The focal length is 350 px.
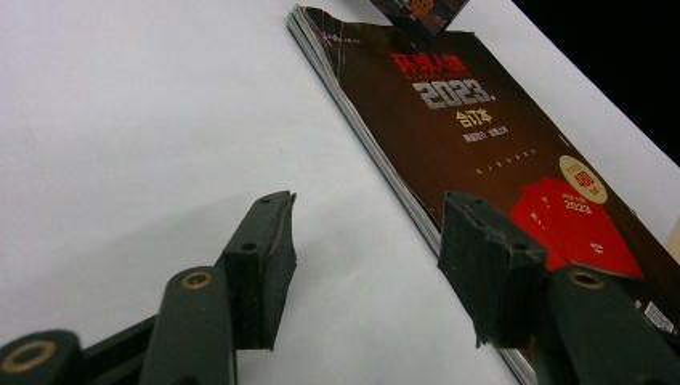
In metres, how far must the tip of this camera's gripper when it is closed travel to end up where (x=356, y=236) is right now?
0.039

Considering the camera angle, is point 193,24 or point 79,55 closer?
point 79,55

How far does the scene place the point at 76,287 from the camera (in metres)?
0.099

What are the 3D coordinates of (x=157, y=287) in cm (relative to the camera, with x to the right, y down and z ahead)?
(-5.7, 3.0, 10.8)

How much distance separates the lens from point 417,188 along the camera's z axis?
0.565ft

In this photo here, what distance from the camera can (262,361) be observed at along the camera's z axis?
0.109 m

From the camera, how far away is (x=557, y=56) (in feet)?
1.411

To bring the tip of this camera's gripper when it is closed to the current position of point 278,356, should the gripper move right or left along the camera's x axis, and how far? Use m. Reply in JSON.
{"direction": "left", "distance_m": 0.029}

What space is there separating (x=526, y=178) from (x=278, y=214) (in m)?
0.195

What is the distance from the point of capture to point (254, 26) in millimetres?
201

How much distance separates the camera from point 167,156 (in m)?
0.133

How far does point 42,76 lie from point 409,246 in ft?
0.531

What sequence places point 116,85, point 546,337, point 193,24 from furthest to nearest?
point 193,24
point 116,85
point 546,337

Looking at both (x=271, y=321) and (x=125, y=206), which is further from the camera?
(x=125, y=206)

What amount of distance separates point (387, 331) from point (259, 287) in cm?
7.8

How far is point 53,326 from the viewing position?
0.303ft

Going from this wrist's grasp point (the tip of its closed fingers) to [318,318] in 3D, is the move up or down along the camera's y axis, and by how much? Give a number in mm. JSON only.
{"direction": "down", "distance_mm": 37}

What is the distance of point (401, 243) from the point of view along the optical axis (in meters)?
0.159

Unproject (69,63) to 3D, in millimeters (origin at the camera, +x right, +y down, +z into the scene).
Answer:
(-107, -51, 137)

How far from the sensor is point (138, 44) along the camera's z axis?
0.515ft

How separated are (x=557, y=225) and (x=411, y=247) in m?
0.114

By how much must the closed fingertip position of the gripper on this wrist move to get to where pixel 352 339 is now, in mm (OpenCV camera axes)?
(-5, 45, 11)

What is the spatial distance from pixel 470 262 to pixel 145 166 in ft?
0.377

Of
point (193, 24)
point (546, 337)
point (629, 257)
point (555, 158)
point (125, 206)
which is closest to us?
point (546, 337)

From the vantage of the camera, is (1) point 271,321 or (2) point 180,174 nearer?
(1) point 271,321

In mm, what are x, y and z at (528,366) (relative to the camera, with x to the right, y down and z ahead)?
(76, 70, 139)

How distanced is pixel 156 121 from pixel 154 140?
0.033 feet
